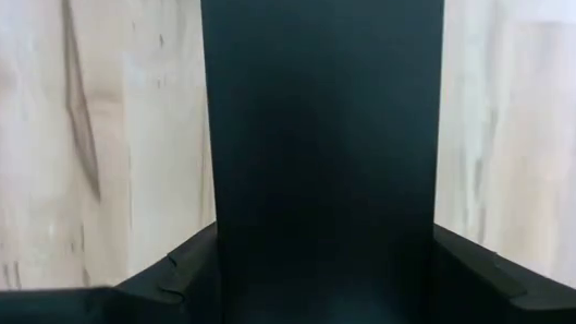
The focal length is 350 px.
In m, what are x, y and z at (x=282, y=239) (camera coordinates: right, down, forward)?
(-0.001, 0.017, 0.077)

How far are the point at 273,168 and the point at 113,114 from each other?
0.11m

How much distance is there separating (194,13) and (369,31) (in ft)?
0.35

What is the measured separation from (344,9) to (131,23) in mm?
116

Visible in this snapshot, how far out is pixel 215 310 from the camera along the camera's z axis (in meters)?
0.07

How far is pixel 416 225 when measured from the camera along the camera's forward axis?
78mm

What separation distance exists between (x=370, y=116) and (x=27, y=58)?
0.493 feet

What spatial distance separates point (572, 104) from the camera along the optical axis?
0.18m

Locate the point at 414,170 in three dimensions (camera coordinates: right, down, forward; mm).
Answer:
(27, 2, 76)

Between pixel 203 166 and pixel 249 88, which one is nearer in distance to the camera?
pixel 249 88

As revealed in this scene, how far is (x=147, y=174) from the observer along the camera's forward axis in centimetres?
15.8

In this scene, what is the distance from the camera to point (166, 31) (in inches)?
5.93

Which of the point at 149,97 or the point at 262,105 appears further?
the point at 149,97

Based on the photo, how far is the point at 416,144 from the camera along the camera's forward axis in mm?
75

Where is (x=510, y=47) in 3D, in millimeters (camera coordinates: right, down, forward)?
(107, -55, 170)

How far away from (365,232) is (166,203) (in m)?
0.11

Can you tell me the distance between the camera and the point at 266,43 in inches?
2.75

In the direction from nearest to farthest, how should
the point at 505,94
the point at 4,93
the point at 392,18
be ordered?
the point at 392,18
the point at 4,93
the point at 505,94

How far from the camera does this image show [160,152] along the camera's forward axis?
15.8 centimetres

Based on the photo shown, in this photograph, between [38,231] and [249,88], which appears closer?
[249,88]

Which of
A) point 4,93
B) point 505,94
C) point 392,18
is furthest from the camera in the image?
point 505,94

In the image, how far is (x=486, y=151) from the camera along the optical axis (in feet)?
0.58
